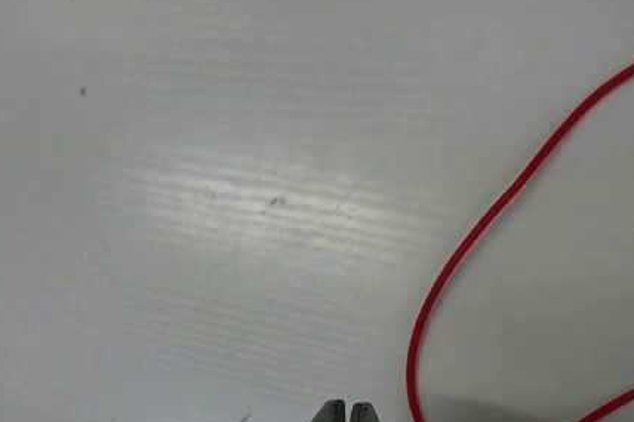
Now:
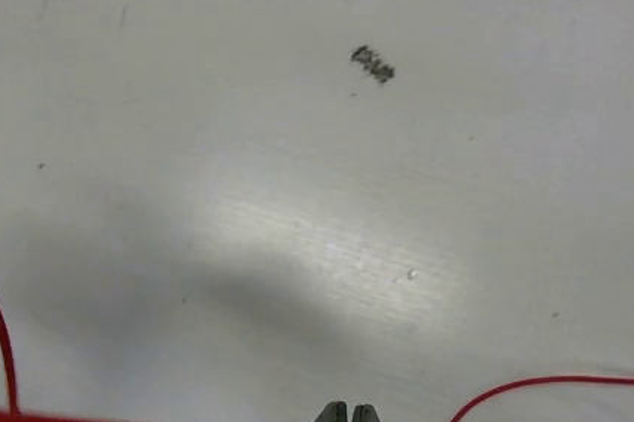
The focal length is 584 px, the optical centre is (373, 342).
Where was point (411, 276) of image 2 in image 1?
out of view
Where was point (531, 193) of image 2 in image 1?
out of view
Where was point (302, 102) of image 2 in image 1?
out of view
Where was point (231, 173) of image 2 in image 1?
out of view
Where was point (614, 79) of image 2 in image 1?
out of view
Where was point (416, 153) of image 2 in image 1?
out of view
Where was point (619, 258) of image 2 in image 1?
out of view
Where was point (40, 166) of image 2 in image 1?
out of view
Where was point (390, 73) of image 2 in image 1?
out of view
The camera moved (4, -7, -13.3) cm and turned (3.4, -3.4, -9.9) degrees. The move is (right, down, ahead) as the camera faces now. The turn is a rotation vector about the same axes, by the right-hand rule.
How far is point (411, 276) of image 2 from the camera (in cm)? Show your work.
Same point in image 1: out of view, so can't triangulate
Depth by eye ~ 32.5 cm
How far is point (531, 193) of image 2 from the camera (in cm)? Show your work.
Same point in image 1: out of view, so can't triangulate
Depth by eye ~ 30.8 cm
